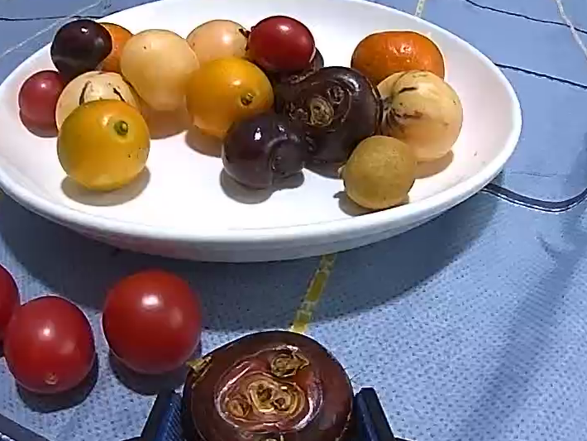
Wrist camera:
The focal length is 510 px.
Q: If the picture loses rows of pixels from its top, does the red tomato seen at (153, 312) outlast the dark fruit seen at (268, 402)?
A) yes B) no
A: B
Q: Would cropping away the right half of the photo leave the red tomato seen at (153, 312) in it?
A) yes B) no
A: A
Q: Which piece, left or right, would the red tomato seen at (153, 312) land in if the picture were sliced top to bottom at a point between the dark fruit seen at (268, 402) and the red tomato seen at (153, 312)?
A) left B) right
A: A
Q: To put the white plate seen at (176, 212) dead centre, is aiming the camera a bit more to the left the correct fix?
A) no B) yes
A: B
